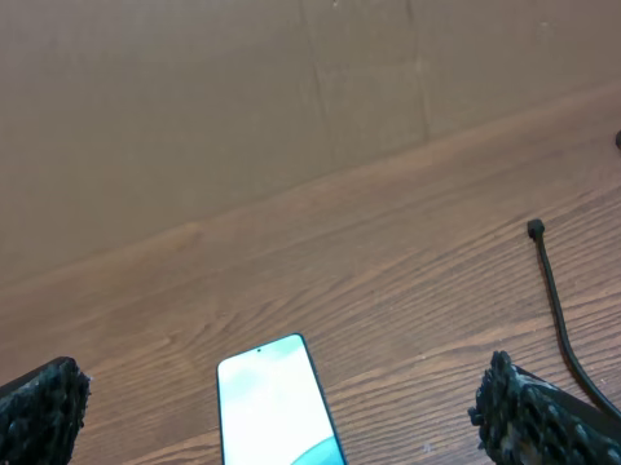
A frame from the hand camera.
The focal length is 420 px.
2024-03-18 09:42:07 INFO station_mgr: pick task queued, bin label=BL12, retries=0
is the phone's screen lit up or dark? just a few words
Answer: it's lit up
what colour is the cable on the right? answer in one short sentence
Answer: the cable is black.
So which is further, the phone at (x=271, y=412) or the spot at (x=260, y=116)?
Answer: The spot at (x=260, y=116) sits farther back.
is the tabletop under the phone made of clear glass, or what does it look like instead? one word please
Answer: wood
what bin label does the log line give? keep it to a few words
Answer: bin label BL12
